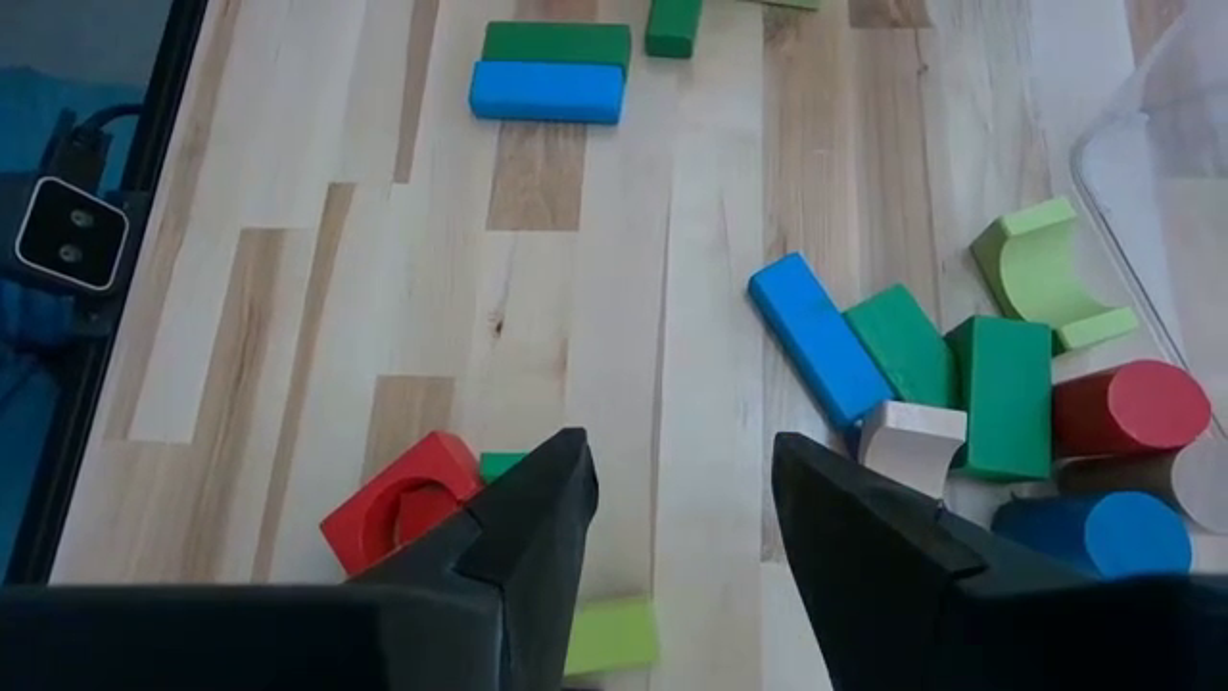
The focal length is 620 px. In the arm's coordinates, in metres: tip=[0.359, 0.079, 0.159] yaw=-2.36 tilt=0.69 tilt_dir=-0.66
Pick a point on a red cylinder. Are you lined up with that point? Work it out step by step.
Red cylinder: pixel (1133, 409)
Going straight down, the gripper lands at: (693, 514)
Gap right in the picture: about 0.144 m
Gap up in the picture: about 0.027 m
Picture right, in the arm's axes = (cos(yaw), sin(yaw)) = (cos(-2.36), sin(-2.36)) = (-0.710, -0.704)
Picture up, in the arm's axes = (-sin(yaw), cos(yaw)) = (0.704, -0.710)
Move = gap right * picture right + gap up * picture up = 0.144 * (-0.710, -0.704) + 0.027 * (0.704, -0.710) = (-0.083, -0.121) m
Goal = tip + move = (0.359, 0.079) + (-0.083, -0.121) = (0.276, -0.042) m
Length of the move = sqrt((-0.083)^2 + (-0.121)^2) = 0.147 m
Lined up (within 0.02 m)? 0.147 >= 0.02, so no
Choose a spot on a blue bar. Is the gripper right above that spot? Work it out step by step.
Blue bar: pixel (561, 93)
Going straight down, the gripper lands at: (693, 514)
Gap right in the picture: about -0.057 m
Gap up in the picture: about 0.201 m
Picture right, in the arm's axes = (cos(yaw), sin(yaw)) = (cos(-2.36), sin(-2.36)) = (-0.710, -0.704)
Picture up, in the arm's axes = (-sin(yaw), cos(yaw)) = (0.704, -0.710)
Move = gap right * picture right + gap up * picture up = -0.057 * (-0.710, -0.704) + 0.201 * (0.704, -0.710) = (0.182, -0.103) m
Goal = tip + move = (0.359, 0.079) + (0.182, -0.103) = (0.541, -0.024) m
Length of the move = sqrt(0.182^2 + (-0.103)^2) = 0.209 m
Lined up (within 0.02 m)? 0.209 >= 0.02, so no
